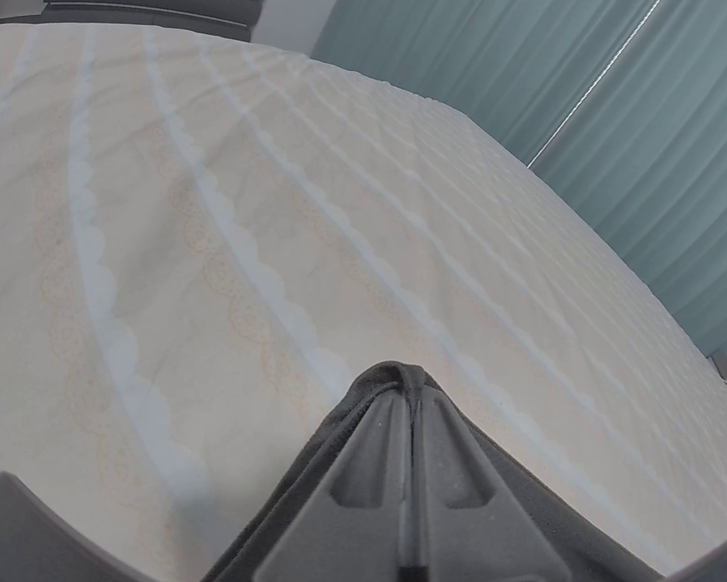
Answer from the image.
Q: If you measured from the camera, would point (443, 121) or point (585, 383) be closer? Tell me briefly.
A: Pretty sure it's point (585, 383).
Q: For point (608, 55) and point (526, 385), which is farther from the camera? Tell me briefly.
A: That's point (608, 55).
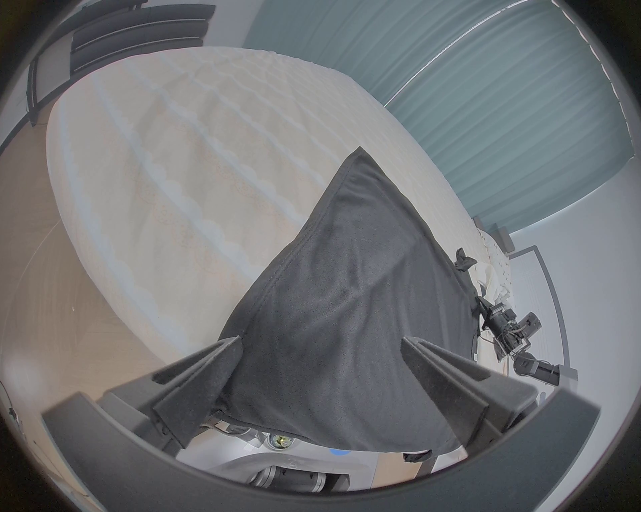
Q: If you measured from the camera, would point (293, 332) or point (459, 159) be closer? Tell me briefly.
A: Pretty sure it's point (293, 332).
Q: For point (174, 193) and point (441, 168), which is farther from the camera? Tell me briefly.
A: That's point (441, 168).
